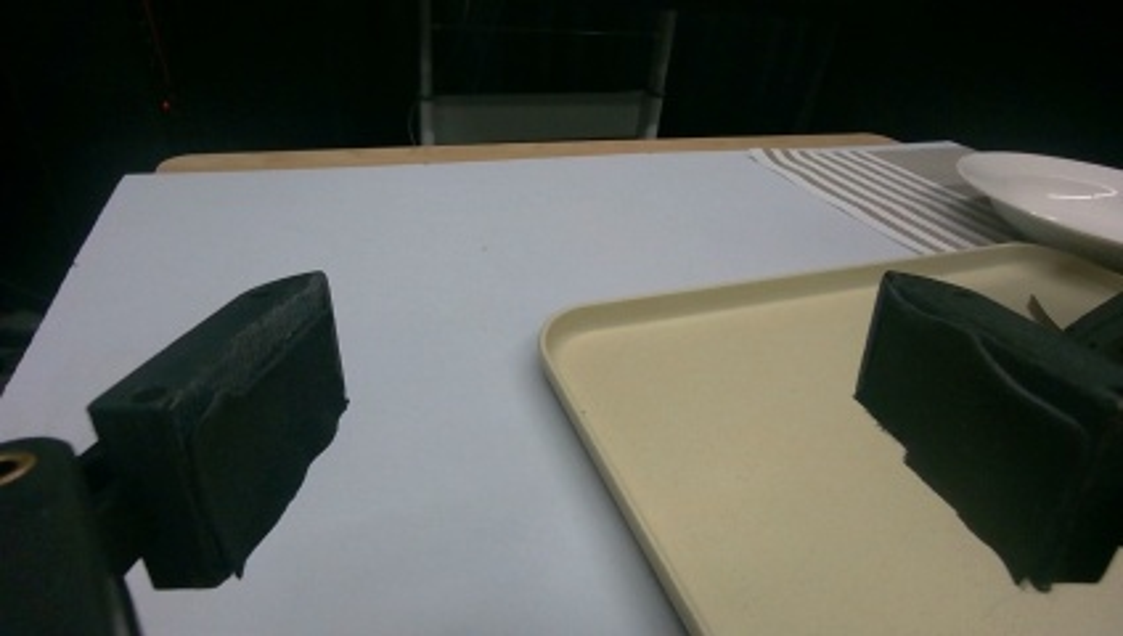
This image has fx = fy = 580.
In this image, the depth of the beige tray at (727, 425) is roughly 23.9 cm.
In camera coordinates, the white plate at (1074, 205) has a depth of 47.7 cm.
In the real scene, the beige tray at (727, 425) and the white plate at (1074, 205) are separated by 45.3 cm, point to point.
